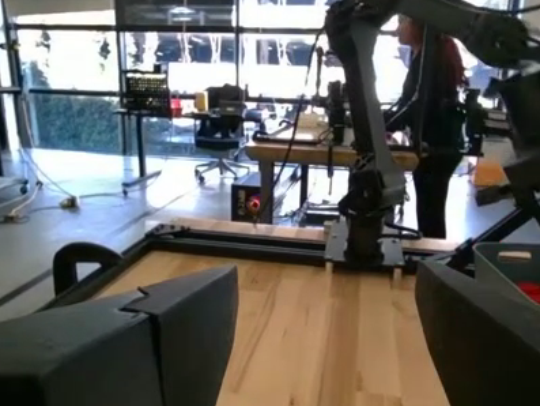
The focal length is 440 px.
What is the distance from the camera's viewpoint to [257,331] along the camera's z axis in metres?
0.526

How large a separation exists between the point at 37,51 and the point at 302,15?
2.892 m

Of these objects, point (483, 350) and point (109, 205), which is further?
point (109, 205)

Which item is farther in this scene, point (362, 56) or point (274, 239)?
point (274, 239)

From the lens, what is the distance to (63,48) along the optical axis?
4.775 meters

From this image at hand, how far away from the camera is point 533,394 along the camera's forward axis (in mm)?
61

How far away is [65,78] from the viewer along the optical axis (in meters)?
4.837

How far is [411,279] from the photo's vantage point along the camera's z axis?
2.192 ft

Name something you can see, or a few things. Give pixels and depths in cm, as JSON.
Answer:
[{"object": "small monitor screen", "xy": [147, 91], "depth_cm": 424.8}]

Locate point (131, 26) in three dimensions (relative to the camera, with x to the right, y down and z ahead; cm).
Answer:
(-144.6, -184.0, 464.6)

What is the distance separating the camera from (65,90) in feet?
15.859

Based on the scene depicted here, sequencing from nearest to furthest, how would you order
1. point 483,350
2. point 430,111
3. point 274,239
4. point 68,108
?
point 483,350
point 274,239
point 430,111
point 68,108

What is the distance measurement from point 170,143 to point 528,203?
4447mm

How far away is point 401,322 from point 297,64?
412.1 centimetres

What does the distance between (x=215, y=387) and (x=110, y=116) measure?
516.3 centimetres

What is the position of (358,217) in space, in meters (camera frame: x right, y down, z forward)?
(0.140, 0.023, 0.693)

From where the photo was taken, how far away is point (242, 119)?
3.867m

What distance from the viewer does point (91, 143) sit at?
4977 millimetres
